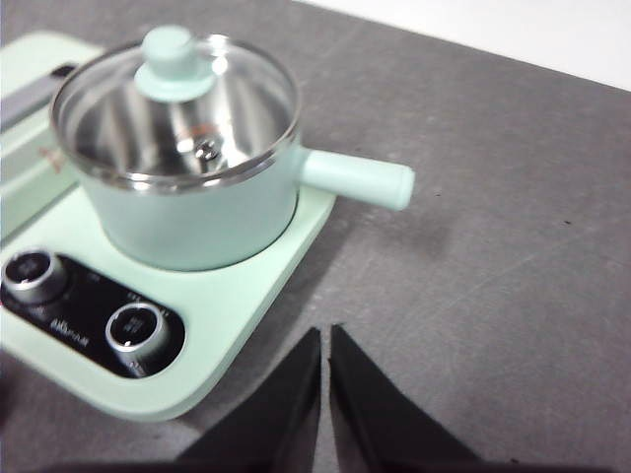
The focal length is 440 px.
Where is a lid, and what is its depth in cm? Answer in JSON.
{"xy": [154, 102], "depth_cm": 29.3}
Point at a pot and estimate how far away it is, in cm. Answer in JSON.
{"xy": [209, 123], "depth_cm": 30.4}
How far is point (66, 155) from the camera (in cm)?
26.4
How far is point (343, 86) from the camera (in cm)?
57.2
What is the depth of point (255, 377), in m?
0.326
